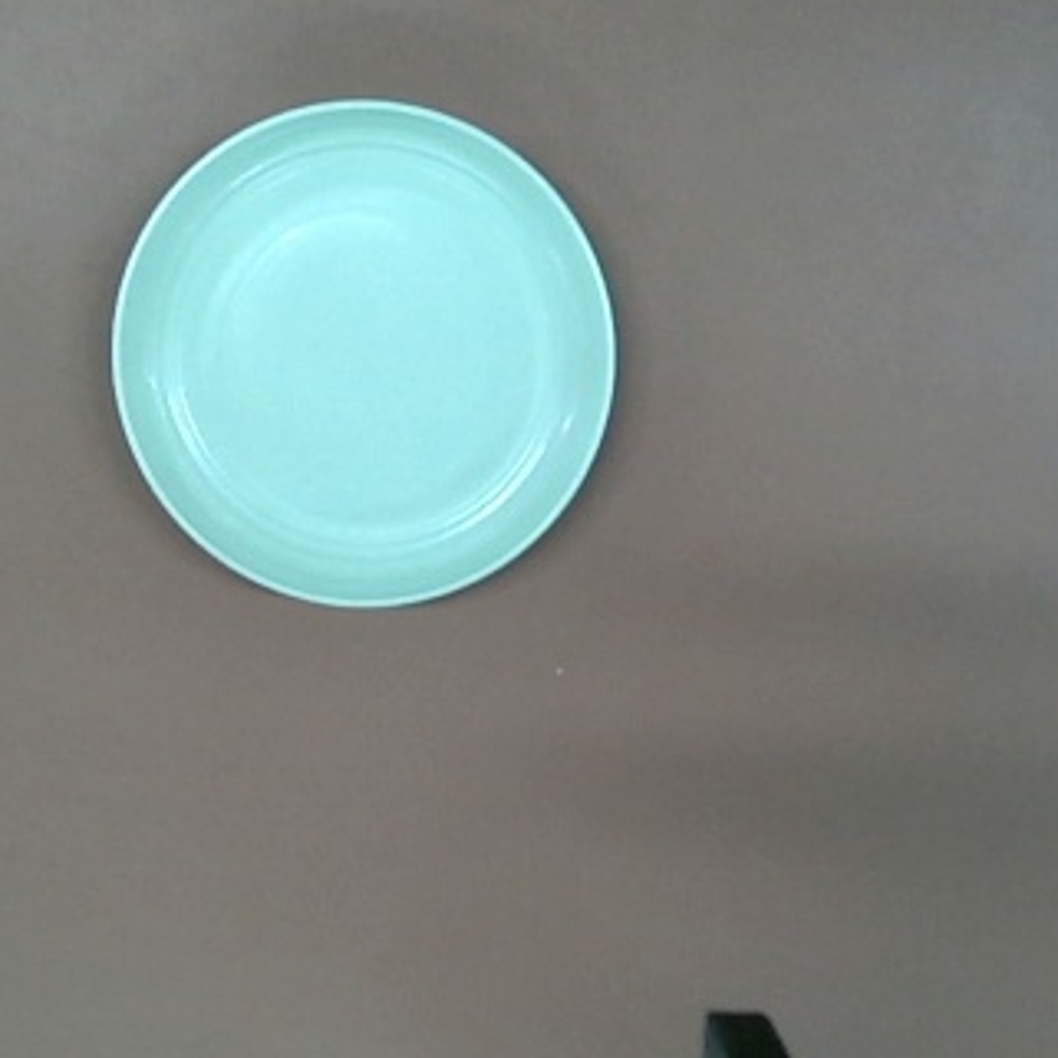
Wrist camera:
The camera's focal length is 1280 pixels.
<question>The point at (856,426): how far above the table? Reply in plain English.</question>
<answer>Its height is 0 millimeters.</answer>
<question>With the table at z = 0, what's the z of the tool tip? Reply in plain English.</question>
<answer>The drop is 389 millimeters.</answer>
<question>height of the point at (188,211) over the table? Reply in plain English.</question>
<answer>It's 23 millimeters up.</answer>
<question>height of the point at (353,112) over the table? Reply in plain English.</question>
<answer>Its height is 23 millimeters.</answer>
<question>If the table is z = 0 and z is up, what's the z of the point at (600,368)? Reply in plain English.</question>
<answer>It's 22 millimeters up.</answer>
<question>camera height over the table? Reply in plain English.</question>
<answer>The camera is at 534 millimeters.</answer>
